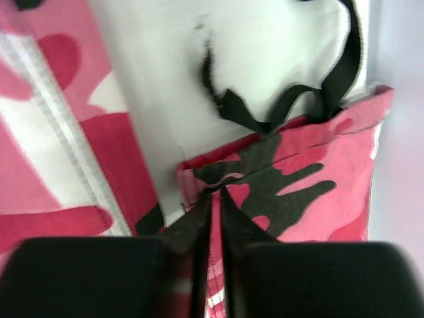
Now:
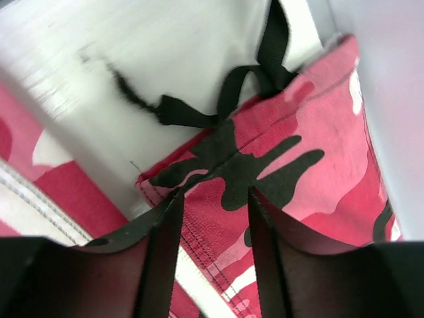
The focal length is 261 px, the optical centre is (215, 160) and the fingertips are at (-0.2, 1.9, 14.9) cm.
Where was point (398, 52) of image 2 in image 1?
out of view
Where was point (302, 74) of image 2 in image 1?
[347, 110]
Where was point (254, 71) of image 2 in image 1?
[313, 93]
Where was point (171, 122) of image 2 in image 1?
[230, 118]
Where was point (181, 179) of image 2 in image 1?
[219, 179]
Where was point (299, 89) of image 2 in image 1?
[340, 122]
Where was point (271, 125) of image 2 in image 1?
[307, 149]
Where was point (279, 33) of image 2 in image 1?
[350, 68]
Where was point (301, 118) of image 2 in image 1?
[331, 149]
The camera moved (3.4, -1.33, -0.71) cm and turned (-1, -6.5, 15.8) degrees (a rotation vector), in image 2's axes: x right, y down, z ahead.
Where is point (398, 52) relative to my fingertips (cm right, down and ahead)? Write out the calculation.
Match in image 1: out of view, so can't triangulate
Estimated depth ≈ 17.0 cm
Right of the camera ≈ 12.1 cm
Down from the camera ≈ -7.2 cm
Offset = (right, down, depth) - fingertips = (12.1, -7.2, 17.0) - (-0.2, 1.9, 14.9) = (12.3, -9.1, 2.1) cm
Between the fingers? no
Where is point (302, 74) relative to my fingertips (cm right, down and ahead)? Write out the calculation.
Match in image 1: (347, 110)
Lens distortion: small
Without the rotation = (347, 110) rotated by (1, 6.5, -15.8) degrees = (366, 61)
Shift in x = 366 - 302 = 64 px
Pixels from centre = 366 - 215 = 151 px
Depth = (focal length · move right - pixels from centre · move ahead) / shift = (261 · 3.4 - 151 · (-0.71)) / 64 = (887.4 - (-107.21)) / 64 = 994.61 / 64 = 15.5 cm
Right of the camera = (x - centre x) · depth / focal length = (302 - 215) · 15.5 / 261 = 5.2 cm
Down from the camera = (y - centre y) · depth / focal length = (74 - 160) · 15.5 / 261 = -5.1 cm
Offset = (right, down, depth) - fingertips = (5.2, -5.1, 15.5) - (-0.2, 1.9, 14.9) = (5.4, -7.0, 0.6) cm
Between the fingers? no
